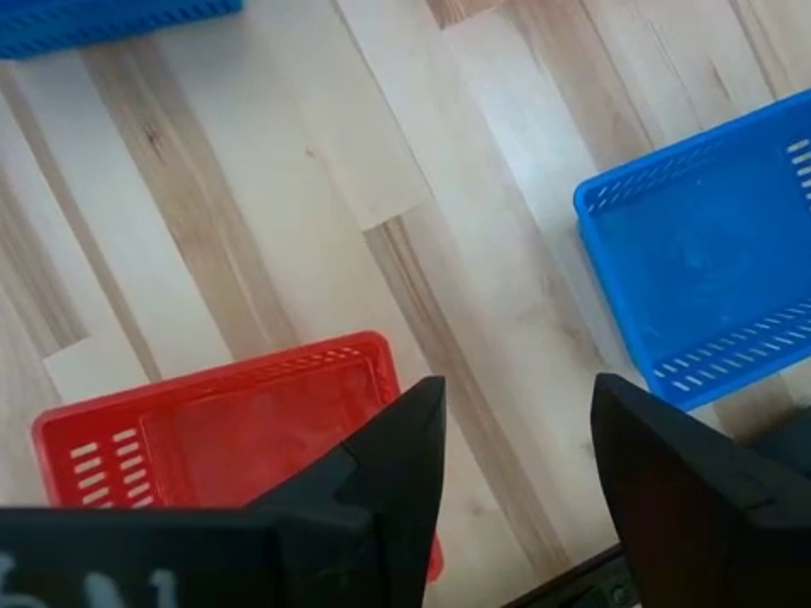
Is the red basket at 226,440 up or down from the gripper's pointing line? down
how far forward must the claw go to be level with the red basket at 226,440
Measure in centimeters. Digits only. 15.3
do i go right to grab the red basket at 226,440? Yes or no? No.
